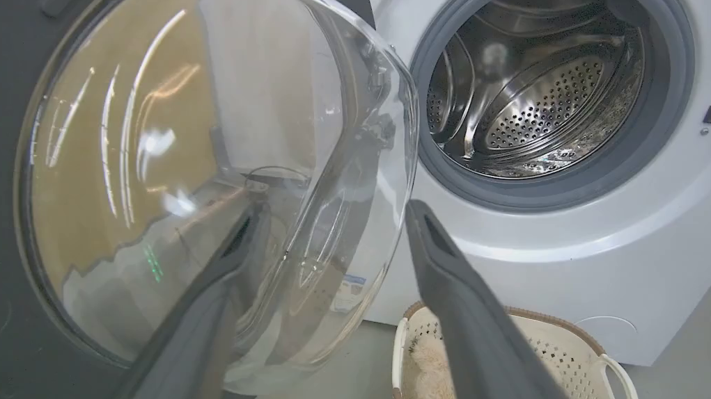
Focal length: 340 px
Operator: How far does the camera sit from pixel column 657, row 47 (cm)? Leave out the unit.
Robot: 38.5
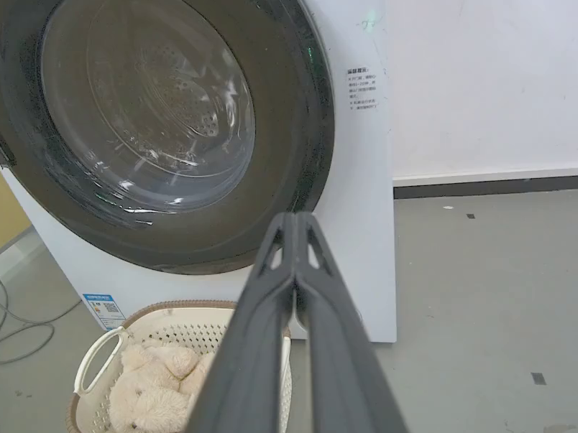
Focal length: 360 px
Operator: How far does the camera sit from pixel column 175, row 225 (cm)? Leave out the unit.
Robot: 52.2
